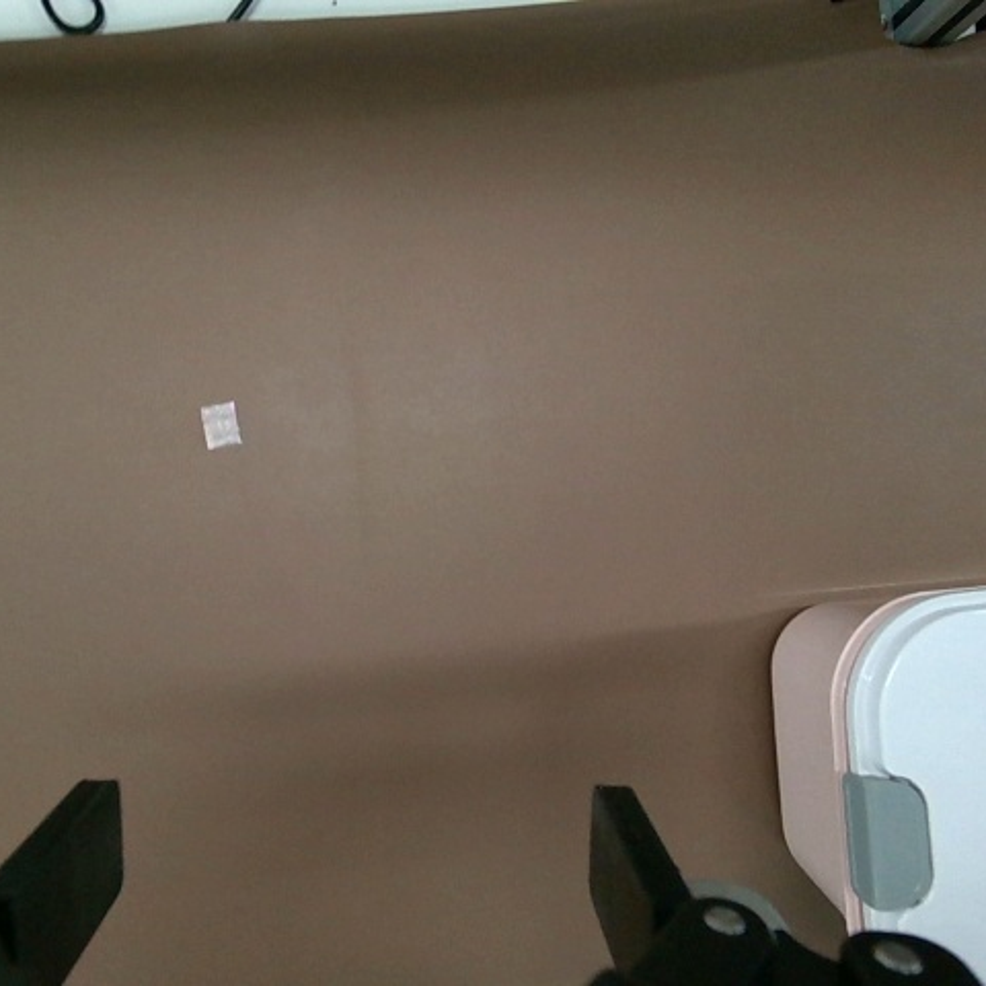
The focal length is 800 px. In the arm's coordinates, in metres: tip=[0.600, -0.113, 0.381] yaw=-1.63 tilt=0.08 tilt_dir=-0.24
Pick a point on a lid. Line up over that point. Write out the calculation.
Lid: pixel (952, 697)
Spot straight below the gripper: (387, 586)
Error right in the picture ≈ 0.290 m
Error up in the picture ≈ -0.045 m
Picture right, in the arm's axes = (cos(yaw), sin(yaw)) = (cos(-1.63), sin(-1.63)) = (-0.059, -0.998)
Picture up, in the arm's axes = (-sin(yaw), cos(yaw)) = (0.998, -0.059)
Move = error right * picture right + error up * picture up = 0.290 * (-0.059, -0.998) + (-0.045) * (0.998, -0.059) = (-0.062, -0.287) m
Target = tip + move = (0.600, -0.113) + (-0.062, -0.287) = (0.538, -0.400) m
Distance to move = sqrt((-0.062)^2 + (-0.287)^2) = 0.294 m
Lined up to begin with (within 0.02 m)? 0.294 >= 0.02, so no
